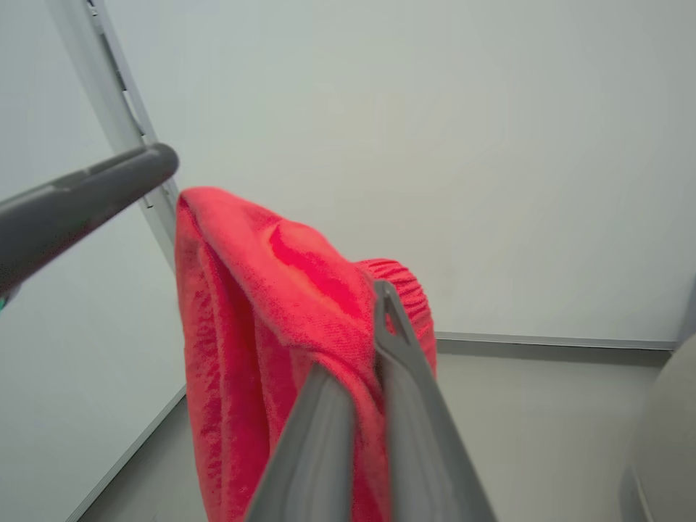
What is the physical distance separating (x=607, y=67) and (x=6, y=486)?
3.207 ft

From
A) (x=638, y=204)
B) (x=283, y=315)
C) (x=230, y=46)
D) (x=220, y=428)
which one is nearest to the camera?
(x=283, y=315)

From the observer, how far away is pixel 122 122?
2.073 feet

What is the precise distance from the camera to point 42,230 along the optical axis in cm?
10.5

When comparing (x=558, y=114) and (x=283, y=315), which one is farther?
(x=558, y=114)

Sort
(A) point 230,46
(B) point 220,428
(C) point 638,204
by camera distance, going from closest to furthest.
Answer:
1. (B) point 220,428
2. (C) point 638,204
3. (A) point 230,46

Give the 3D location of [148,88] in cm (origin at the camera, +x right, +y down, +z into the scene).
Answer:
(-37.4, -32.4, 67.0)

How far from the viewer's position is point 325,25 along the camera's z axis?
0.527 m

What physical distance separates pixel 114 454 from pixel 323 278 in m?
0.723

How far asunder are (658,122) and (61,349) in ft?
3.001

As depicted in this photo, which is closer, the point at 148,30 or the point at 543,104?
the point at 543,104

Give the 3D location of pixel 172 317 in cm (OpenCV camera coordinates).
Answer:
(-35.5, 11.6, 72.8)

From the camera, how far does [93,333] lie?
583 millimetres

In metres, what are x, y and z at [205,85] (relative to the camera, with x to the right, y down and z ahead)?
(-0.252, -0.312, 0.633)

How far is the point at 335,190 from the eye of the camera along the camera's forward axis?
658 mm

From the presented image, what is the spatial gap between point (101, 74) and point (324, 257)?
0.707m

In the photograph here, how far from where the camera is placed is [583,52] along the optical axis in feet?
1.472

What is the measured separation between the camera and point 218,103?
2.109 feet

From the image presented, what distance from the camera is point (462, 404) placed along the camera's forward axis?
66.9cm

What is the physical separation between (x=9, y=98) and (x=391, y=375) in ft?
2.169

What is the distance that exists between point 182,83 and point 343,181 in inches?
13.43

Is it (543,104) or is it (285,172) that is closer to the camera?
(543,104)

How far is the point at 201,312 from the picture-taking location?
127 millimetres
